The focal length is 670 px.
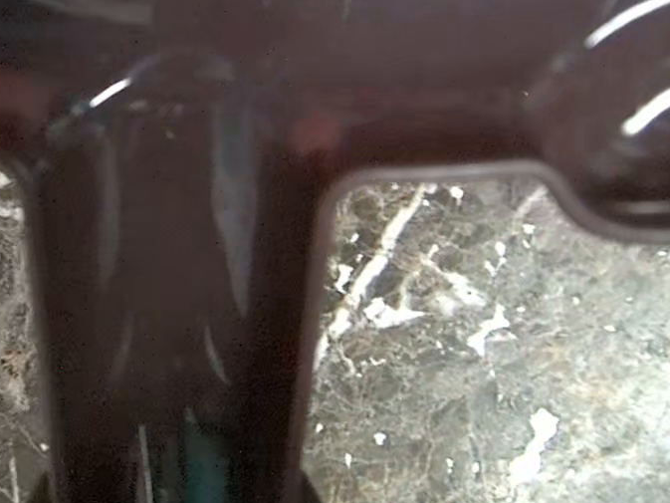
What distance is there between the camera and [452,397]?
0.30 m

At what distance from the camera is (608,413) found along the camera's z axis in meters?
0.29

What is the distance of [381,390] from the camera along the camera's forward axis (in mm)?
300

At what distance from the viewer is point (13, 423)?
33.1cm

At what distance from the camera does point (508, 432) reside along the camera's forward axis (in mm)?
297

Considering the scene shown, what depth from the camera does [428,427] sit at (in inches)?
11.84

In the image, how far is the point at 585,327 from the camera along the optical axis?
0.28m

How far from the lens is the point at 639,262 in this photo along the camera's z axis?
276 mm
